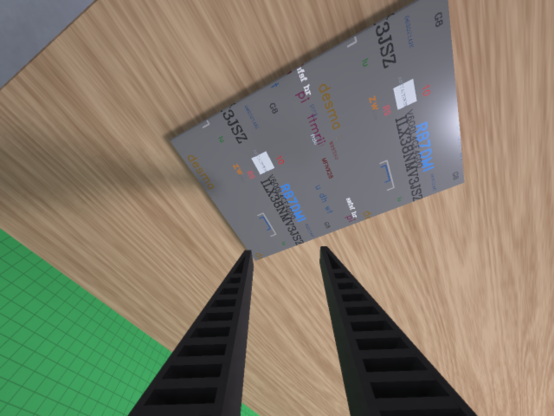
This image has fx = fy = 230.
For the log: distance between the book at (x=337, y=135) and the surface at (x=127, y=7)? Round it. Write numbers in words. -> Sixteen centimetres
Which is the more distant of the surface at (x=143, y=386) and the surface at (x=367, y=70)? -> The surface at (x=143, y=386)
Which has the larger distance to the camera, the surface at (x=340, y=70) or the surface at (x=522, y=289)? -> The surface at (x=522, y=289)
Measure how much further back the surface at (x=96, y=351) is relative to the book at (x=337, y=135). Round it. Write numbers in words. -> Twenty-five centimetres
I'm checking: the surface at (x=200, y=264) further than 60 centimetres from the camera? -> No
